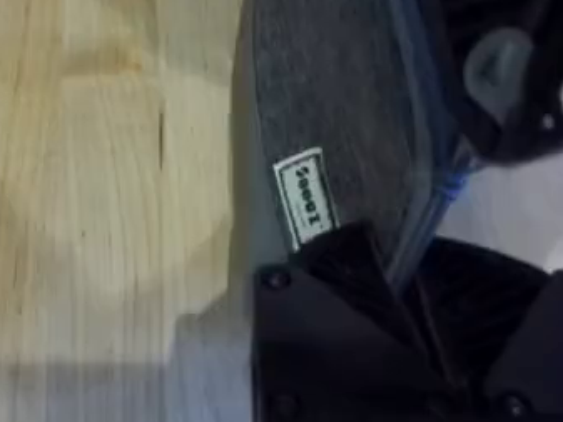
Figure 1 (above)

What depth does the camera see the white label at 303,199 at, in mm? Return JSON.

{"result_mm": 215}

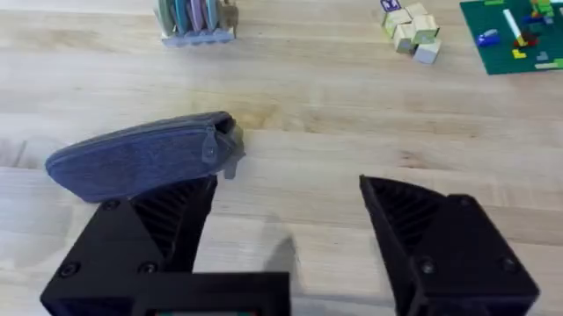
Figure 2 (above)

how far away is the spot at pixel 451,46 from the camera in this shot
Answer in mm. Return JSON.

{"result_mm": 537}

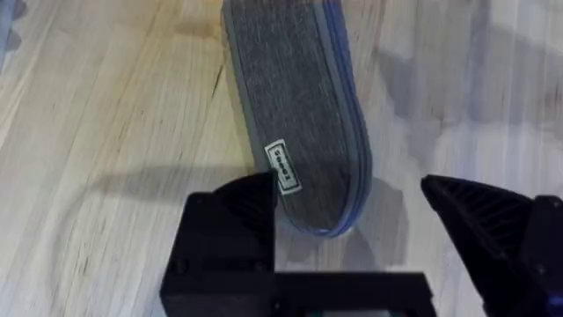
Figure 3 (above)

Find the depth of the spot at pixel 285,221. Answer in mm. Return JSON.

{"result_mm": 266}

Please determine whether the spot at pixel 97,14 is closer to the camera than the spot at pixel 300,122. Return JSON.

{"result": false}

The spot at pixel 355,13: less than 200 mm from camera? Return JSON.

{"result": false}

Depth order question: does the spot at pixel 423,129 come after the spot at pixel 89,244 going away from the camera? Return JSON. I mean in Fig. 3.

{"result": true}

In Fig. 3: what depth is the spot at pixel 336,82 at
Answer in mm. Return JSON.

{"result_mm": 195}

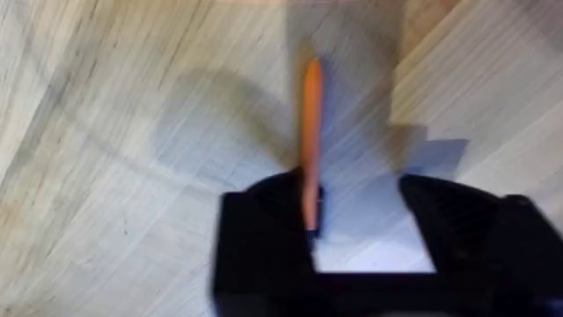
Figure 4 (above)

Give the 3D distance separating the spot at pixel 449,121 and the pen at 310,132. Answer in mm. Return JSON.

{"result_mm": 85}

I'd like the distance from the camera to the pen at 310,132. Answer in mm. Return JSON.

{"result_mm": 186}

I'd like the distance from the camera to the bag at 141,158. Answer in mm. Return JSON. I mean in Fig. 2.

{"result_mm": 400}

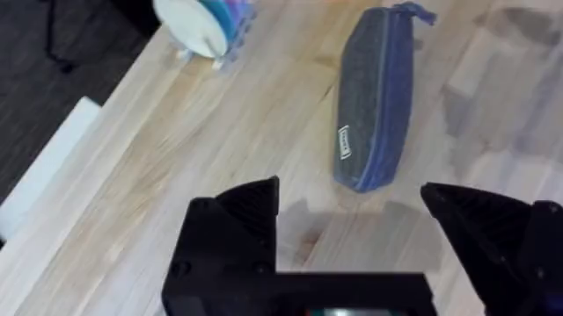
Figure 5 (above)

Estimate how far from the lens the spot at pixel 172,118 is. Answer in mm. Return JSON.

{"result_mm": 481}

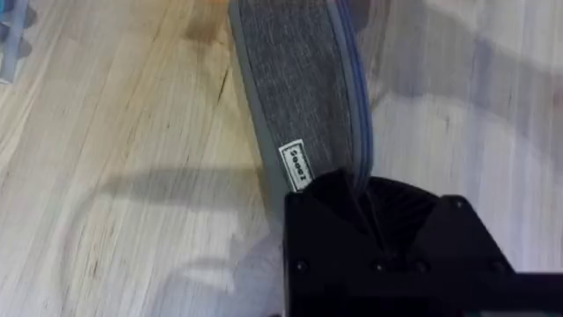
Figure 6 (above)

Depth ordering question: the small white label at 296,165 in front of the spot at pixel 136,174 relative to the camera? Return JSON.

{"result": true}

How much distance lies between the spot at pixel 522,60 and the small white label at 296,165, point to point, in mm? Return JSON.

{"result_mm": 288}

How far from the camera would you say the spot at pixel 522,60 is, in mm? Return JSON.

{"result_mm": 329}

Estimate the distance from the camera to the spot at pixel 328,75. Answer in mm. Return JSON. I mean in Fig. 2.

{"result_mm": 524}

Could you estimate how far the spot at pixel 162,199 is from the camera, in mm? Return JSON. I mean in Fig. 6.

{"result_mm": 255}

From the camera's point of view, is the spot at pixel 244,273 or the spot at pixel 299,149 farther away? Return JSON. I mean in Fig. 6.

{"result": "spot at pixel 244,273"}

